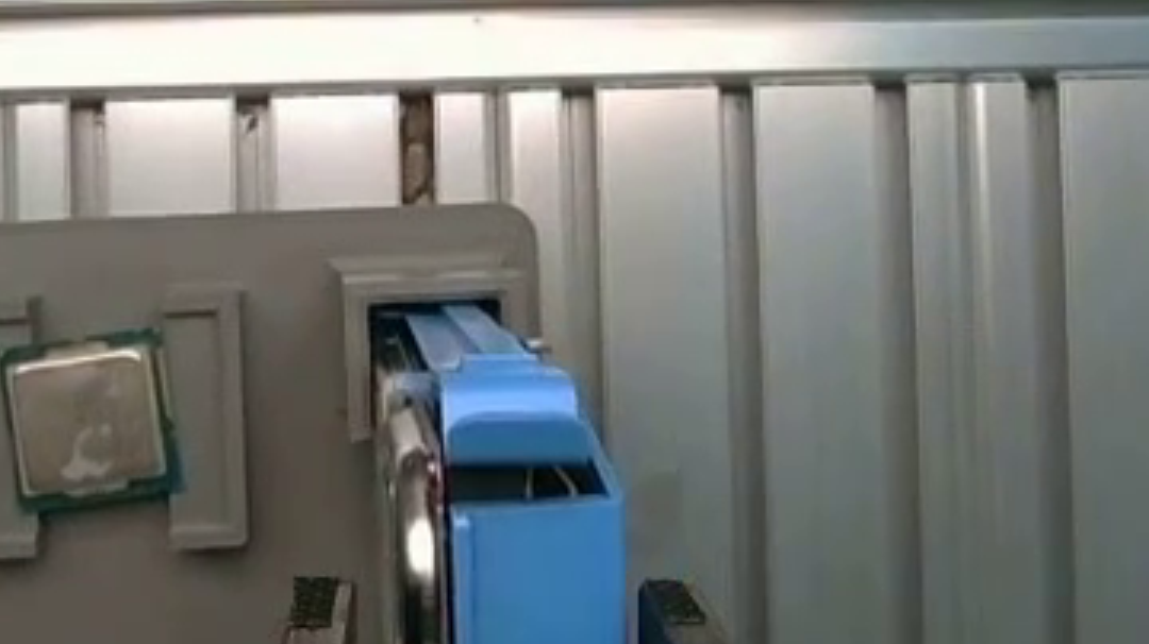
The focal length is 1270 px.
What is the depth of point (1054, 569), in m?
0.32
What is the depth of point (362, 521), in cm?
29.7
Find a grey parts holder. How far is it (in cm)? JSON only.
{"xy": [84, 616], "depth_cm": 29.2}
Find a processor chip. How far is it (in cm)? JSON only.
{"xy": [90, 438], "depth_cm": 28.3}
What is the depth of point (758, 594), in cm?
31.2
